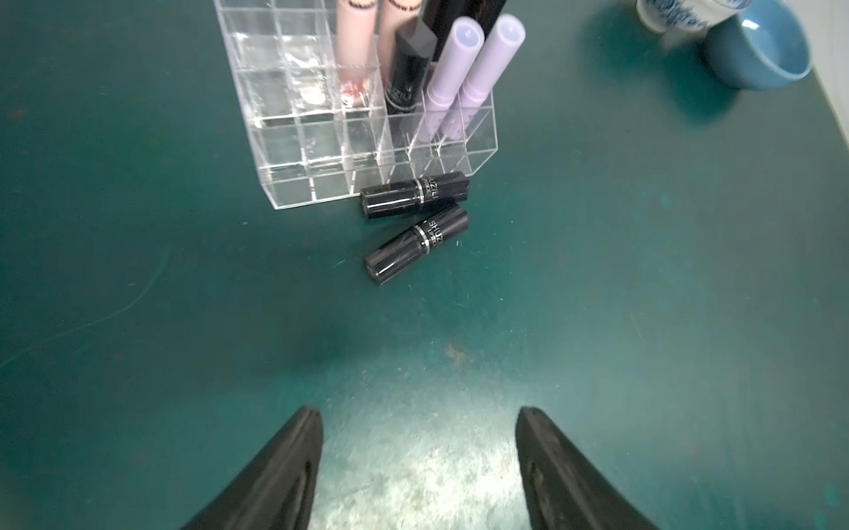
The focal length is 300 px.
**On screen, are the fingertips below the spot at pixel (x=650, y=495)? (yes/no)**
No

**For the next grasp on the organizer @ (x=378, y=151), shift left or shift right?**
left

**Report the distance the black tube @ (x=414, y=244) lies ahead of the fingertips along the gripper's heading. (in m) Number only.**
0.111

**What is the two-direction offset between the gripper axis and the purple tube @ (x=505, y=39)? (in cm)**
right by 4.3 / up by 11.2

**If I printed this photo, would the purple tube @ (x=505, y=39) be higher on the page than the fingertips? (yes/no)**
Yes

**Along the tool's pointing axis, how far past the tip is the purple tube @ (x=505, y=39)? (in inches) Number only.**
4.5

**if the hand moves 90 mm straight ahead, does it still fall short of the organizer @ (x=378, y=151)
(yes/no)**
Yes

